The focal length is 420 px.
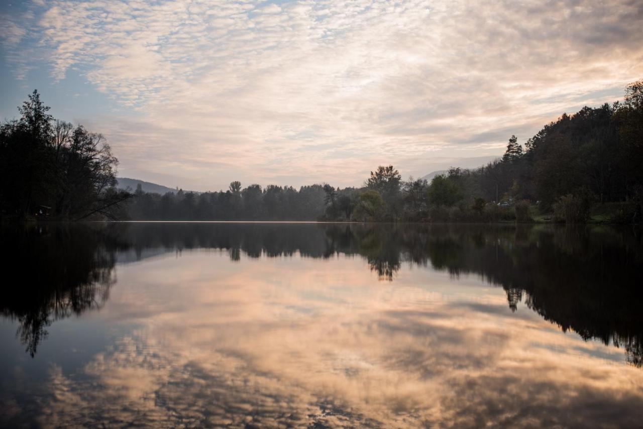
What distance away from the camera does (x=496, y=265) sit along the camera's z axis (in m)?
14.3

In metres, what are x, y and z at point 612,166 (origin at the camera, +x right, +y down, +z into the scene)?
(49.98, -8.24, 72.06)

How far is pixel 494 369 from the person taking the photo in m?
4.67

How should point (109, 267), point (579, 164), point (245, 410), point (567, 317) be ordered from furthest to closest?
point (579, 164) > point (109, 267) > point (567, 317) > point (245, 410)

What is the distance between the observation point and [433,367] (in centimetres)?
467

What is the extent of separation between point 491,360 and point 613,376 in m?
1.22

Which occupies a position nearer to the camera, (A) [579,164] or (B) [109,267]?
(B) [109,267]

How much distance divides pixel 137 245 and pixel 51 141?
44.3 metres

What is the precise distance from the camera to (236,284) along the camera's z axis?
1023 centimetres

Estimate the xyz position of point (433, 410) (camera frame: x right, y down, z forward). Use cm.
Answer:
(99, 172, 369)

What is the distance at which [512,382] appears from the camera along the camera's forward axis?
4.31 meters

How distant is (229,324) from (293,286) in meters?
3.66

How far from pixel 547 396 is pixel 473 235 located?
99.4ft

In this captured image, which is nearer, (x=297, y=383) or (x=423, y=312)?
(x=297, y=383)

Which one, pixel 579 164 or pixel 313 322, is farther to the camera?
pixel 579 164

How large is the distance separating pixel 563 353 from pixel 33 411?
18.9 feet

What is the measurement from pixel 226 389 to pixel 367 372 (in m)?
1.49

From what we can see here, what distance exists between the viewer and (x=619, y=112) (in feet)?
175

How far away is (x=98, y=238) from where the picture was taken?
85.5ft

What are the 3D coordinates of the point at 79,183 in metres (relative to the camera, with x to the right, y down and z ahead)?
(-35.02, -4.47, 60.78)

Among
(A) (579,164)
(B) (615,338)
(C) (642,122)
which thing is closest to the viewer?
(B) (615,338)

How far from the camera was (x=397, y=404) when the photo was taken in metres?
3.81

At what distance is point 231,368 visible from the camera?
15.0ft
